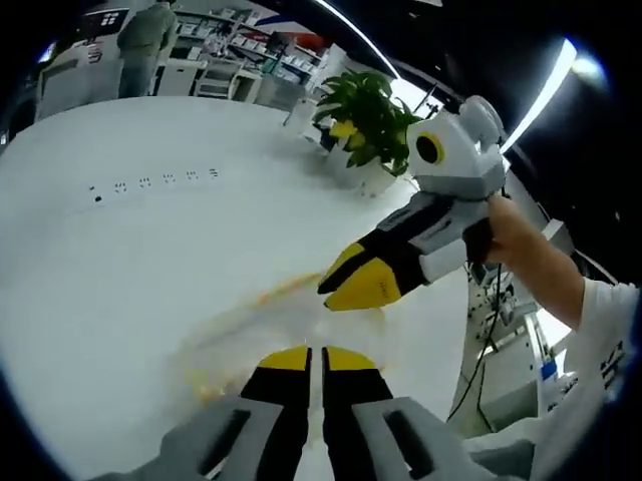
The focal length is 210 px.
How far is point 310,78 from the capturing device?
4553mm

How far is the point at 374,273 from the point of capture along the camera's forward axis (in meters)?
0.124

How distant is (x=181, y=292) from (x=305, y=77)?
633.4cm

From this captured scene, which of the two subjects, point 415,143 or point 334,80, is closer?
point 415,143

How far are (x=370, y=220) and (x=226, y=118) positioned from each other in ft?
1.762

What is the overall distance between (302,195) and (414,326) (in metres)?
0.339

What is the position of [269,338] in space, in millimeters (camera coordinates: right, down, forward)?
(-52, 96, 206)

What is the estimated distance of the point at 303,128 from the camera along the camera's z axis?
71.2cm

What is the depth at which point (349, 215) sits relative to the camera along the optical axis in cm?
47.9

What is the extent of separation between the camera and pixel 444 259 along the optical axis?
0.372 feet

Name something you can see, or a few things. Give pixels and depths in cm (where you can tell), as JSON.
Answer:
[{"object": "person", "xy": [147, 41]}, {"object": "table", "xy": [131, 261]}, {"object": "potted plant", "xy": [369, 120], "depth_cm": 41.4}, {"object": "clear plastic food container", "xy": [267, 326]}]

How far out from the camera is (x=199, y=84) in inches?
66.85

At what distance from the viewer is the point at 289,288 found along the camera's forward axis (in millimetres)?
264

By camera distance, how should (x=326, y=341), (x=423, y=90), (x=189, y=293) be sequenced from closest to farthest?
(x=189, y=293) < (x=326, y=341) < (x=423, y=90)

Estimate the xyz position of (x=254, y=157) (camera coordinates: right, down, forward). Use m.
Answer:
(-0.146, -0.205, 0.438)

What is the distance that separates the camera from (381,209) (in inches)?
24.44

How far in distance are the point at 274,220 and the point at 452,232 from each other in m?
0.270

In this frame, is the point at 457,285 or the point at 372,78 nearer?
the point at 372,78
